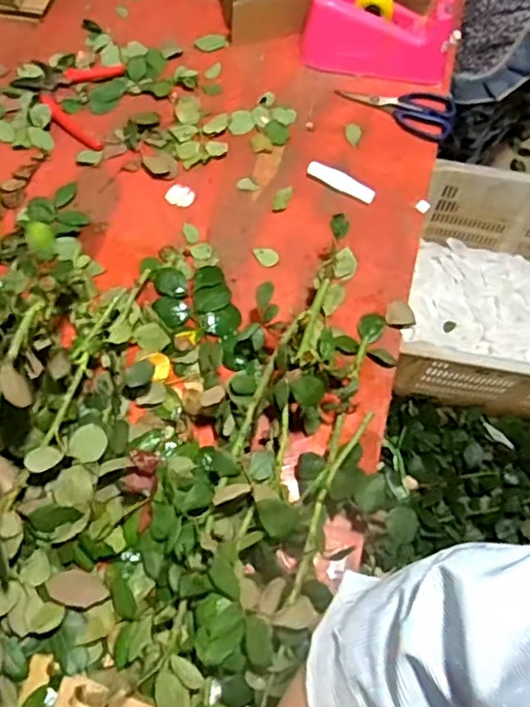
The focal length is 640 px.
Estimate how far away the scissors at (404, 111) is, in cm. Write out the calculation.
Opposite edges: (335, 92), (454, 118)
True span across the line of sight ≈ 17.1 cm
Apparent span = sqrt((454 - 335)^2 + (118 - 92)^2) = 122 px
Depth = focal length * true span / apparent span = 640 * 17.1 / 122 = 89.7 cm
